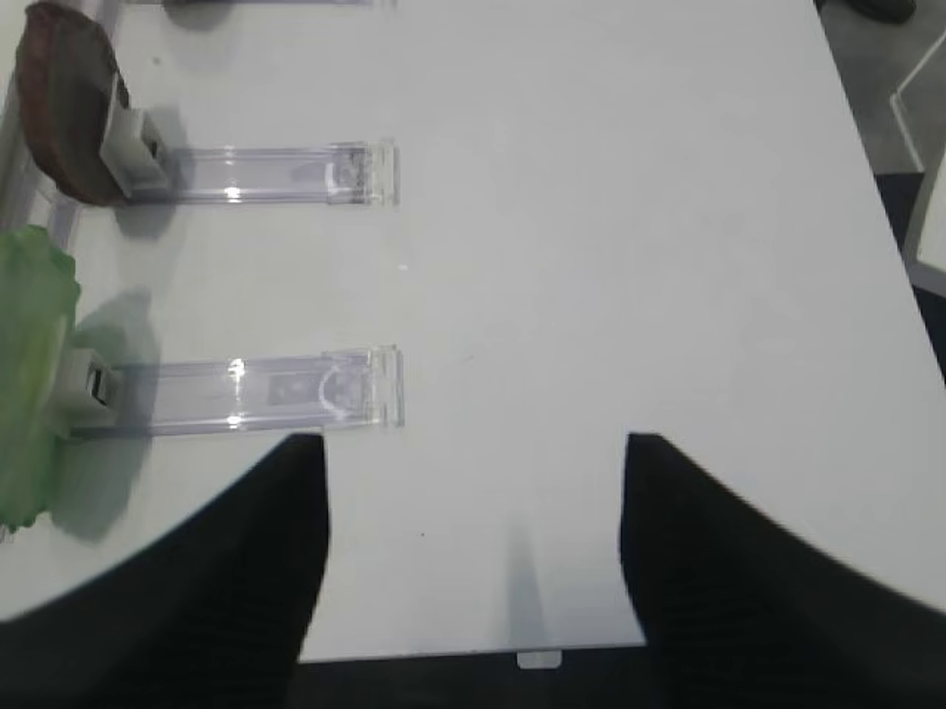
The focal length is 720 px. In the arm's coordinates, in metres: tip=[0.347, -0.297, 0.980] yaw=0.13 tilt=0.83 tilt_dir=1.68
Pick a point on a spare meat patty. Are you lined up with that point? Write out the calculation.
Spare meat patty: pixel (68, 96)
Spot straight below the gripper: (459, 602)
Offset right in the picture ~ -0.174 m
Offset up in the picture ~ 0.199 m
Picture right, in the arm's axes = (cos(yaw), sin(yaw)) = (cos(0.13), sin(0.13)) = (0.992, 0.130)
Picture up, in the arm's axes = (-sin(yaw), cos(yaw)) = (-0.130, 0.992)
Move = offset right * picture right + offset up * picture up = -0.174 * (0.992, 0.130) + 0.199 * (-0.130, 0.992) = (-0.198, 0.175) m
New position = tip + move = (0.347, -0.297) + (-0.198, 0.175) = (0.149, -0.122) m
Length of the move = sqrt((-0.198)**2 + 0.175**2) = 0.264 m
Lined up (within 0.02 m)? 0.264 >= 0.02, so no
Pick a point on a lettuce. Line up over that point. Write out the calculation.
Lettuce: pixel (30, 370)
Spot straight below the gripper: (459, 602)
Offset right in the picture ~ -0.167 m
Offset up in the picture ~ 0.078 m
Picture right, in the arm's axes = (cos(yaw), sin(yaw)) = (cos(0.13), sin(0.13)) = (0.992, 0.130)
Picture up, in the arm's axes = (-sin(yaw), cos(yaw)) = (-0.130, 0.992)
Move = offset right * picture right + offset up * picture up = -0.167 * (0.992, 0.130) + 0.078 * (-0.130, 0.992) = (-0.176, 0.056) m
New position = tip + move = (0.347, -0.297) + (-0.176, 0.056) = (0.171, -0.241) m
Length of the move = sqrt((-0.176)**2 + 0.056**2) = 0.185 m
Lined up before the move (within 0.02 m)? 0.185 >= 0.02, so no
